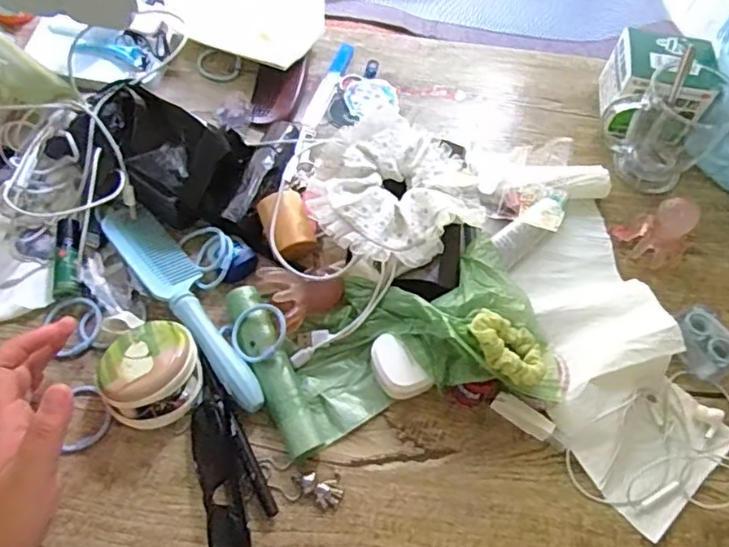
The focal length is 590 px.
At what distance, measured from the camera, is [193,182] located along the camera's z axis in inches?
19.39

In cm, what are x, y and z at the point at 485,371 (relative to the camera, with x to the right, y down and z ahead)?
(8.7, 7.1, 42.5)

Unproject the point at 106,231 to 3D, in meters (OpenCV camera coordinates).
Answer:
(-0.219, -0.035, 0.498)

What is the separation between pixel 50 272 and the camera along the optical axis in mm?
492

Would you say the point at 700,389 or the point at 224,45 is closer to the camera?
the point at 700,389

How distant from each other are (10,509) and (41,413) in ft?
0.183

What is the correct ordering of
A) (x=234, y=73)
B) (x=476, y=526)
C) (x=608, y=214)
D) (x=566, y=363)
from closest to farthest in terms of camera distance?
1. (x=476, y=526)
2. (x=566, y=363)
3. (x=608, y=214)
4. (x=234, y=73)

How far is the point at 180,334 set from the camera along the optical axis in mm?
435

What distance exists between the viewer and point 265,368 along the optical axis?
1.466ft

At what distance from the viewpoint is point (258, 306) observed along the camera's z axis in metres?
0.465

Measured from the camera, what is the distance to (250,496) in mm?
414

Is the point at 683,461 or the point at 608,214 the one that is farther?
the point at 608,214

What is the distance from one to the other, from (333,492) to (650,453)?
24.2 centimetres

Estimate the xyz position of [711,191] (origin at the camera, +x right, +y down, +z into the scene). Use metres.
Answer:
(0.348, -0.082, 0.589)

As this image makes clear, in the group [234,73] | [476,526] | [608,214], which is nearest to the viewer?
[476,526]

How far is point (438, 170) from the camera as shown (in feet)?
1.704

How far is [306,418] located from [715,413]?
1.046 feet

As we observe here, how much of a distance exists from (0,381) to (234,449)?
15.4 centimetres

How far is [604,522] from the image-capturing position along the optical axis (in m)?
0.426

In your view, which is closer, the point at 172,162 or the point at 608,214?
the point at 172,162

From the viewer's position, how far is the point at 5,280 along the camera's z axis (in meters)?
0.491

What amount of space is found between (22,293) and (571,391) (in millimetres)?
447

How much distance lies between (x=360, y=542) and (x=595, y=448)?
187mm
